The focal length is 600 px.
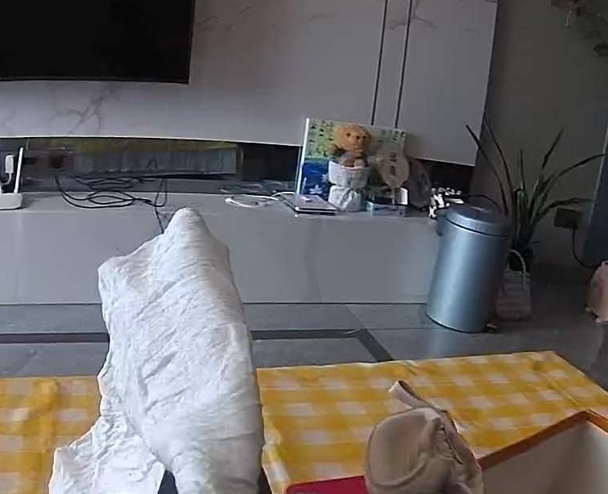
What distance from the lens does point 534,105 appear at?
7.535 feet

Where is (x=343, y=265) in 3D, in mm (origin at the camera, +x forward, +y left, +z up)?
(1957, -128, -58)

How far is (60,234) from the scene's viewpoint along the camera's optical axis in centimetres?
161.2

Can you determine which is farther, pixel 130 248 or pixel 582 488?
pixel 130 248

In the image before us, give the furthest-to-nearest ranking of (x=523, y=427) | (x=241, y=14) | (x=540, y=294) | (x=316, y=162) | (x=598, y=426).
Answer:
(x=540, y=294), (x=316, y=162), (x=241, y=14), (x=523, y=427), (x=598, y=426)

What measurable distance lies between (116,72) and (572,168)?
1.871m

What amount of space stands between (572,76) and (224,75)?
4.837 feet

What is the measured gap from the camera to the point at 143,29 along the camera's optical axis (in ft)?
5.421

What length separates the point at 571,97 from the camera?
2.351 meters

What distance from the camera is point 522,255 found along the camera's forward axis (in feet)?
7.015

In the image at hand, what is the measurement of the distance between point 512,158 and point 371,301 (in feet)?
2.896

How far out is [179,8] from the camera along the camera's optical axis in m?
1.666

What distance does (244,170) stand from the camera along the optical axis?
2008mm

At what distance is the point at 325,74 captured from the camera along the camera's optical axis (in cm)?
198.2

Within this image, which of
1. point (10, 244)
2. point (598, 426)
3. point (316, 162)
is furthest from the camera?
point (316, 162)

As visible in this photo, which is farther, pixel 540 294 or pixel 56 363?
pixel 540 294

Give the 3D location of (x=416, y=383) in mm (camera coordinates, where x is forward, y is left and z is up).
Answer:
(739, -144, -167)

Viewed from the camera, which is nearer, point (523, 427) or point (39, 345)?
point (523, 427)

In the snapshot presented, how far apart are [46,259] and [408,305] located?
3.945ft

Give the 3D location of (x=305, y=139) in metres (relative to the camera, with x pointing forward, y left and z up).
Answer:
(2.024, -0.010, 0.362)

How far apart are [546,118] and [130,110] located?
163.1 cm

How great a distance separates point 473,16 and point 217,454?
228.0cm

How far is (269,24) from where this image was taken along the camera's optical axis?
6.120 ft
